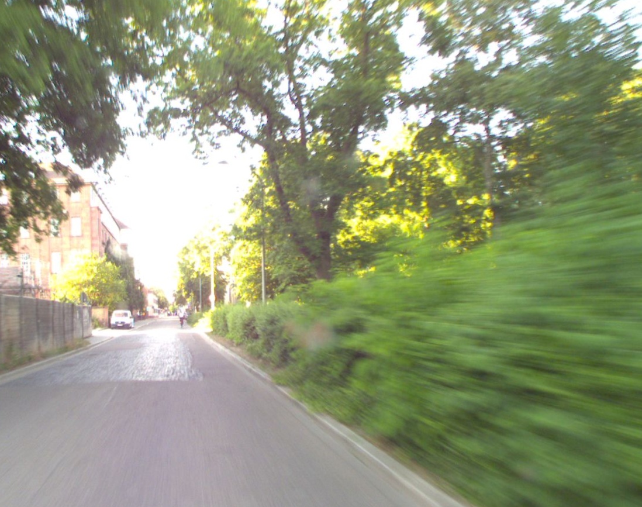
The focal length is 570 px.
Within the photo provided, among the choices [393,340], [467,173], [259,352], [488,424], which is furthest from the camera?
[467,173]

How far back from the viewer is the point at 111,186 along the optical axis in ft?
41.6

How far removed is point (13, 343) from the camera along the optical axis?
15.6 meters

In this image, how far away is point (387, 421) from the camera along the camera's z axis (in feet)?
16.9

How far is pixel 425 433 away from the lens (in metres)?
5.29

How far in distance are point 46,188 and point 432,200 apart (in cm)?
2065

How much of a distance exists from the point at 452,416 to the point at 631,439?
5.84ft

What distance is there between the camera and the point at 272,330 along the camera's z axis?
1553cm

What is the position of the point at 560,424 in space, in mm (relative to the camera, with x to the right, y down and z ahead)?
(1279, 973, 3585)

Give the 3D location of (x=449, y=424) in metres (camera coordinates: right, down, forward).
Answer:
(0.99, 1.42, 5.02)

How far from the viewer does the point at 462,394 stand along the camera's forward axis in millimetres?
4883

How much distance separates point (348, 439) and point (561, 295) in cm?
323

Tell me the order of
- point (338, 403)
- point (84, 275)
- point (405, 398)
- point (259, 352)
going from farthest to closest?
point (84, 275)
point (259, 352)
point (338, 403)
point (405, 398)

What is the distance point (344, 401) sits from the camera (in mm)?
7744

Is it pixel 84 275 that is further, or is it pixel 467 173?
pixel 84 275

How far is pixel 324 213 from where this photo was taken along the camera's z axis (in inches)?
1101

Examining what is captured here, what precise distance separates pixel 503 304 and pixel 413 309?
1.93 m

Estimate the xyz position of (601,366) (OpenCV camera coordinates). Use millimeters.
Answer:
(1385, 599, 3382)

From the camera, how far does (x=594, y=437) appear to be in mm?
3384

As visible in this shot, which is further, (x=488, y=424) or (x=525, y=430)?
(x=488, y=424)

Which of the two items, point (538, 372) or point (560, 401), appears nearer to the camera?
point (560, 401)

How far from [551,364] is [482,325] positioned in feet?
1.96

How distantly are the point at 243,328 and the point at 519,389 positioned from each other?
66.7ft
